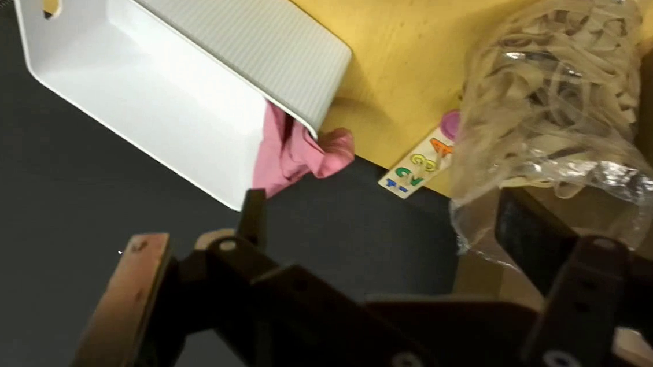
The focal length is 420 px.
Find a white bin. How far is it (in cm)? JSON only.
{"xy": [132, 47], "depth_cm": 71.4}
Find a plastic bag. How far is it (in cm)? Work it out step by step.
Location: (552, 91)
Edge pixels: (461, 121), (637, 118)
Apparent size = √((637 − 461)² + (121 − 118)²) = 176 px
Real size ≈ 13.8 cm
Distance from the camera = focal length × real size / apparent size = 420 × 13.8 / 176 = 32.9 cm
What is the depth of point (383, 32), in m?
0.516
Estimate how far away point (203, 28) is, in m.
0.446
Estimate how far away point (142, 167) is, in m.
0.683
